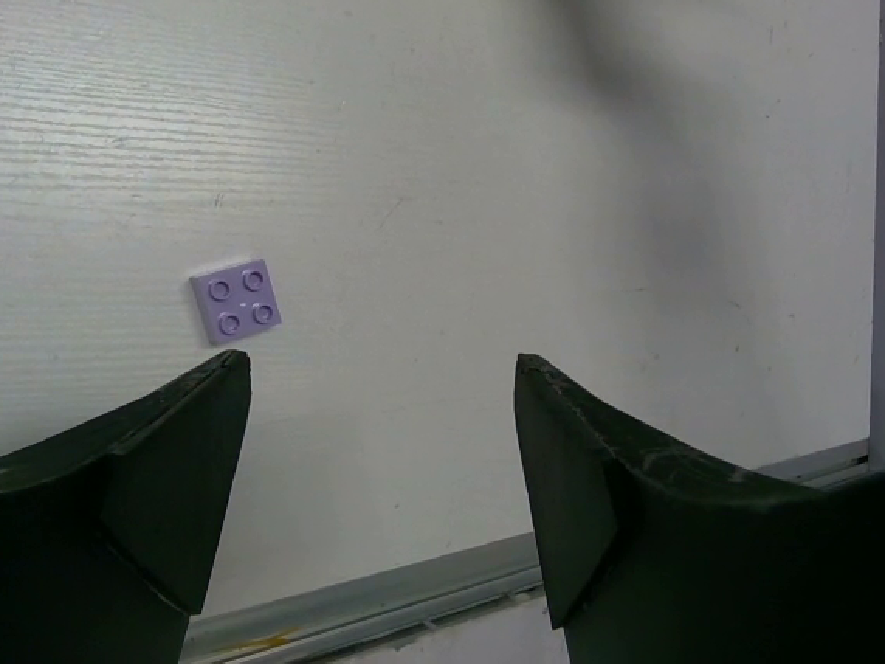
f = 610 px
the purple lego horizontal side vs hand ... left
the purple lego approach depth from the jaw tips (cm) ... 9.2
